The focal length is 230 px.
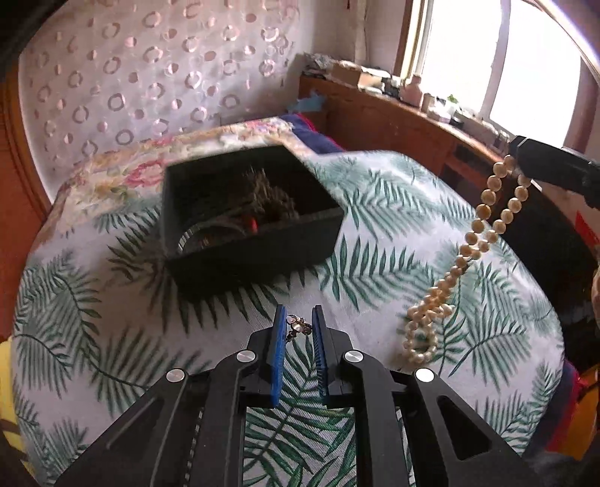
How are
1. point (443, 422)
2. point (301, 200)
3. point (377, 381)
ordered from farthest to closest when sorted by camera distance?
point (301, 200)
point (377, 381)
point (443, 422)

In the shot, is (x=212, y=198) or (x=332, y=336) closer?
(x=332, y=336)

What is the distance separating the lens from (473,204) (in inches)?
38.22

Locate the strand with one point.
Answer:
(484,232)

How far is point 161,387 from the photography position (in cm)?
5.4

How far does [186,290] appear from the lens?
148mm

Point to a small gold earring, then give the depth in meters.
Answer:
(297, 328), 0.127 meters

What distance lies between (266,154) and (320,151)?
0.863m

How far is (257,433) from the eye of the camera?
0.111 meters

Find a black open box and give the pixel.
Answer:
(255, 240)

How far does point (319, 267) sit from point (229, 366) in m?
0.138

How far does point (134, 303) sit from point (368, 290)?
0.648 feet

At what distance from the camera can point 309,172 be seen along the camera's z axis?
191 millimetres

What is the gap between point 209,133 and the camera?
3.488ft

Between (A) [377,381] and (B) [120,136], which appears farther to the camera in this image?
(B) [120,136]

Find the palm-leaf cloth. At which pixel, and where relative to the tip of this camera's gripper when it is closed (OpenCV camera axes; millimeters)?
(375, 262), offset (70, -28, 76)

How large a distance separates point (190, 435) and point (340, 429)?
0.107 meters

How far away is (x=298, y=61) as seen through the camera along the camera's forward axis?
5.068ft

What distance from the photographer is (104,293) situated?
0.152 metres

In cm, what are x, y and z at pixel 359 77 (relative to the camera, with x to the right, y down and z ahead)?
(41.4, -124.9, 122.8)

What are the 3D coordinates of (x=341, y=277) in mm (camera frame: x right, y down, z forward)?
(35, 19, 193)
